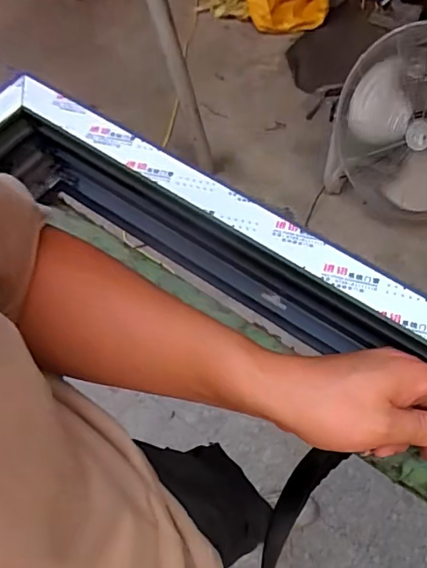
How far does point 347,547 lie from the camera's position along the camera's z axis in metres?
1.216

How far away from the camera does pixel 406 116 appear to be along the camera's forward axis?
150.4 centimetres

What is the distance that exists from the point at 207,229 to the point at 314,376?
20.3 centimetres

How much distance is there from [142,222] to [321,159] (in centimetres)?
132.7

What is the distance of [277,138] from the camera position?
1.918 metres

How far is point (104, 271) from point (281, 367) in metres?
0.147

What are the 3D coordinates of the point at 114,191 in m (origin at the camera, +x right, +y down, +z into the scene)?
(-0.091, -0.083, 0.581)

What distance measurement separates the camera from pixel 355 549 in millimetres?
1205

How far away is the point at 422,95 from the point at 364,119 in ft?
0.588

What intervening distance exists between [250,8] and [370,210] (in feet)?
3.132

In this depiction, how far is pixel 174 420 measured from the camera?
61.14 inches

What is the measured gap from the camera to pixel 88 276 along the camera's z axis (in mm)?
383

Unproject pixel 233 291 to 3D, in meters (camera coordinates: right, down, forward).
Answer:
(0.025, 0.014, 0.491)

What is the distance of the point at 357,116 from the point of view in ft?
5.249

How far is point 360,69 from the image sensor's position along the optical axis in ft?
5.041

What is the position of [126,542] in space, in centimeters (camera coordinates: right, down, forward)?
(-5.7, 17.6, 32.0)

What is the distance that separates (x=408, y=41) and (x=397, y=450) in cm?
139.2

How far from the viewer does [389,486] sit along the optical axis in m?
1.265
